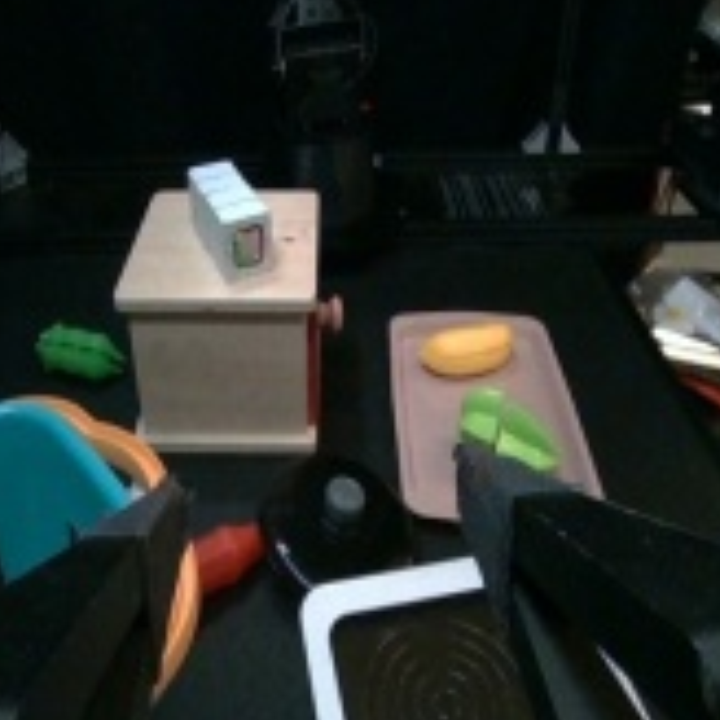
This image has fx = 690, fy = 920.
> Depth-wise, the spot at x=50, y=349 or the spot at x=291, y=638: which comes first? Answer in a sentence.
Between the spot at x=50, y=349 and the spot at x=291, y=638, the lens is nearest to the spot at x=291, y=638.
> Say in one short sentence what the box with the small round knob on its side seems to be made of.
It seems to be made of light-coloured wood.
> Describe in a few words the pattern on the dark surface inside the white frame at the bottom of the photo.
Concentric rings
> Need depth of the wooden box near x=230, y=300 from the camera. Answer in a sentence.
The camera sees the wooden box near x=230, y=300 at a depth of 47.5 centimeters.
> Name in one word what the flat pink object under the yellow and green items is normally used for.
Serving
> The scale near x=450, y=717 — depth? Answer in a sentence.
The range from the camera to the scale near x=450, y=717 is 36.3 centimeters.
